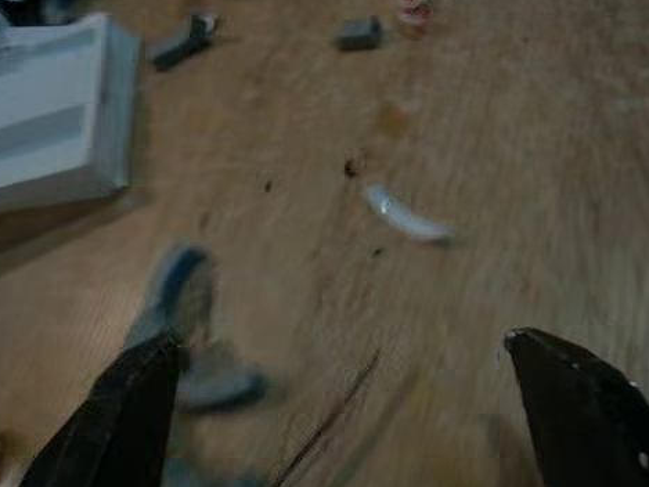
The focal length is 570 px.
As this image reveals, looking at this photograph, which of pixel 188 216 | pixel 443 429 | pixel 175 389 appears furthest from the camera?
pixel 188 216

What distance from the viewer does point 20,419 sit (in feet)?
0.577

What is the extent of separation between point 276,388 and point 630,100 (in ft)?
0.448

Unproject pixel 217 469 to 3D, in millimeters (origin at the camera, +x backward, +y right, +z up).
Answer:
(-149, -29, -61)

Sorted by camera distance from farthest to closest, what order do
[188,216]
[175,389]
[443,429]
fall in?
[188,216]
[443,429]
[175,389]

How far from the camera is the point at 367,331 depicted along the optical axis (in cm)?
16.0

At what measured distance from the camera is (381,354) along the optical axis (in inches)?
6.10

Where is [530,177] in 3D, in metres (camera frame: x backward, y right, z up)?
(-0.172, 0.061, 0.019)

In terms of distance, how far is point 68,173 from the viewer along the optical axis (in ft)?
0.695

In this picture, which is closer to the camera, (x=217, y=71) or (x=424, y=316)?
(x=424, y=316)

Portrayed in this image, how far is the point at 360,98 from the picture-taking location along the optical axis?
0.210 metres

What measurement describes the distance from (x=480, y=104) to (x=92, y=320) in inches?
5.98

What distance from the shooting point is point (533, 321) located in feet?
0.489

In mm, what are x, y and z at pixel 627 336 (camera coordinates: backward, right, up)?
(-141, 74, -23)

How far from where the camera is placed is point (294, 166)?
0.202 m

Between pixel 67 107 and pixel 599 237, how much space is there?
0.672 ft

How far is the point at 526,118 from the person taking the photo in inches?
7.25

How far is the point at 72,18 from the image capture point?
1.006ft

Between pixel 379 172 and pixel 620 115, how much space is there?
73mm

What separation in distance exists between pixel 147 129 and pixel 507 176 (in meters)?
0.148

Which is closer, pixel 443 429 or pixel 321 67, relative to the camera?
pixel 443 429

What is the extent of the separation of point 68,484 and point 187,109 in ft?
0.635
